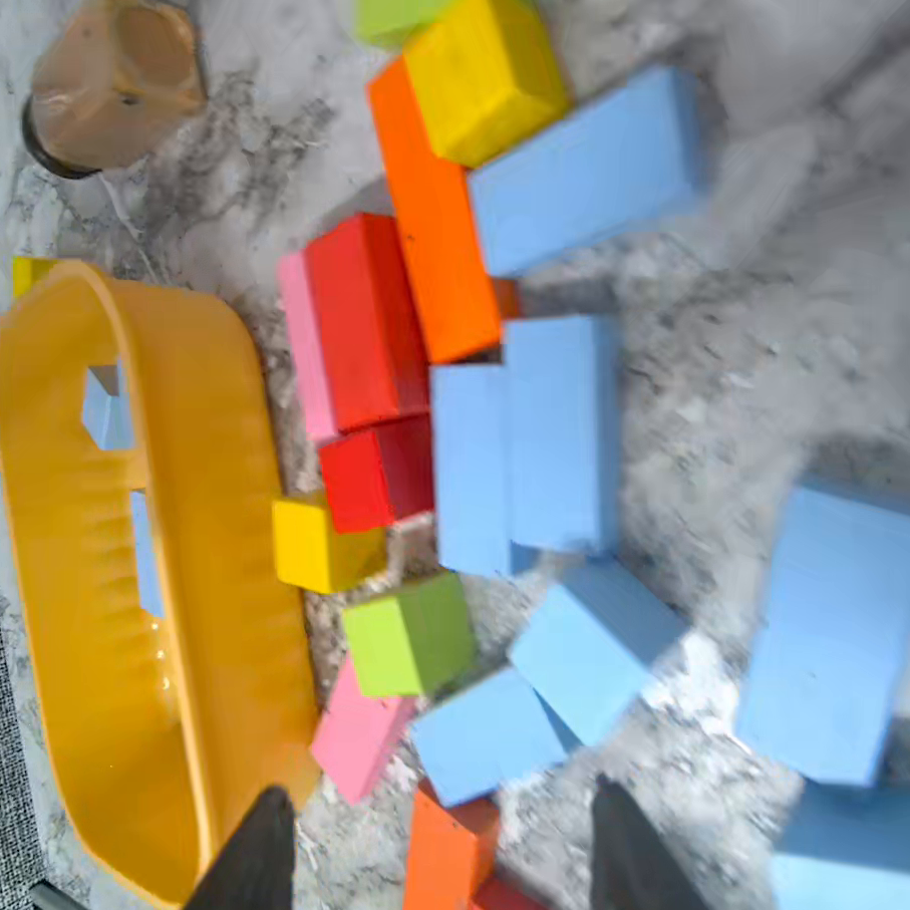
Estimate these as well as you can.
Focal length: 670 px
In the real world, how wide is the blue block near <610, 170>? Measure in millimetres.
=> 32 mm
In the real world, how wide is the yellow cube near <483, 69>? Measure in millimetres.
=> 39 mm
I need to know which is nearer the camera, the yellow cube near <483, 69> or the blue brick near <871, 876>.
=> the blue brick
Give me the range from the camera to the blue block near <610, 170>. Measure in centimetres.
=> 16.8 cm
